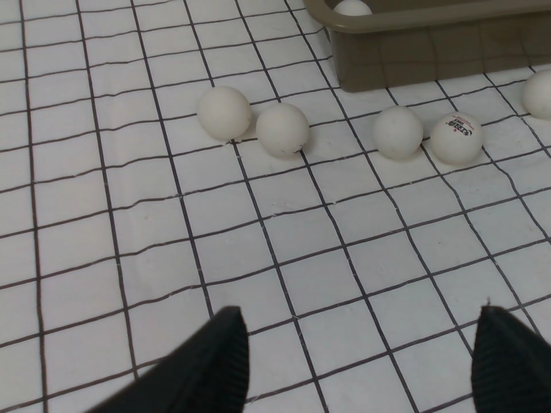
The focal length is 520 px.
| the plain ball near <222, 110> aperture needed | 0.04 metres |
